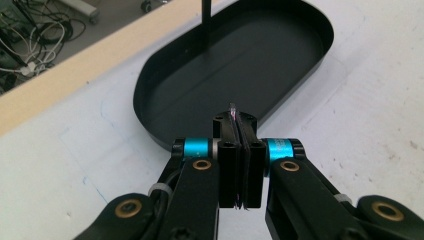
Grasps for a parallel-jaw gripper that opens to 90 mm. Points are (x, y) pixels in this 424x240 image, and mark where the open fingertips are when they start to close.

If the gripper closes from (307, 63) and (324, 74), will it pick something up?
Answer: No

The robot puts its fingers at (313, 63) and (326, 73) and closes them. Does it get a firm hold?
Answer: No

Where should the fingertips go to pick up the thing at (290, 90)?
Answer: [[280, 89], [297, 101]]

